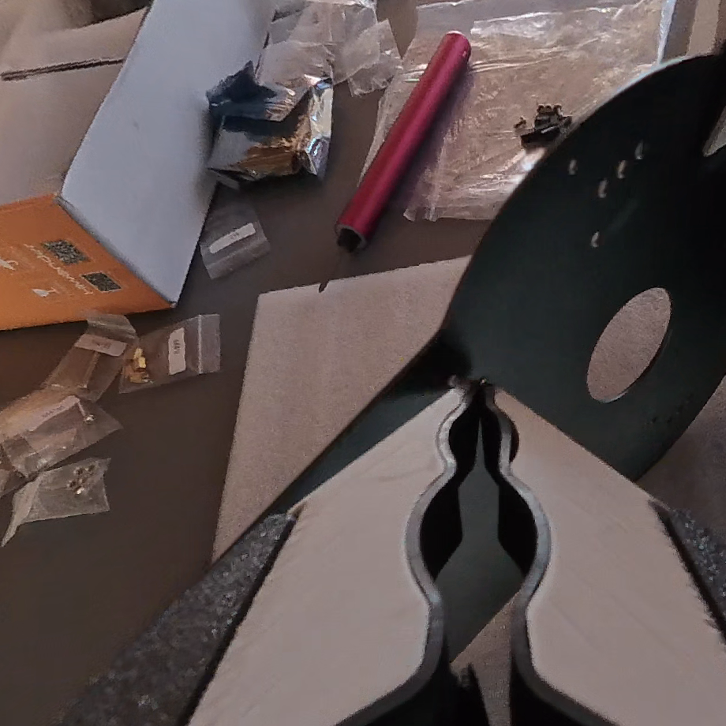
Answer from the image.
By my estimate, point (138, 463) is 36.5 centimetres from the camera.
The camera sees point (123, 501) at a depth of 35.5 centimetres.
Checking point (185, 121) against point (106, 484), the farther from the camera turns out to be point (185, 121).
From the viewpoint of this photo, point (298, 453) is 32.5 centimetres away.
Of point (162, 304) and point (634, 292), the camera is closer to point (634, 292).
The direct distance between point (162, 304) and point (298, 453) works out to 14.4 centimetres.
The segment joining point (106, 484) and point (634, 292) has a length of 29.7 centimetres.
Point (138, 463) and point (123, 501) sit about 2.1 centimetres from each other.
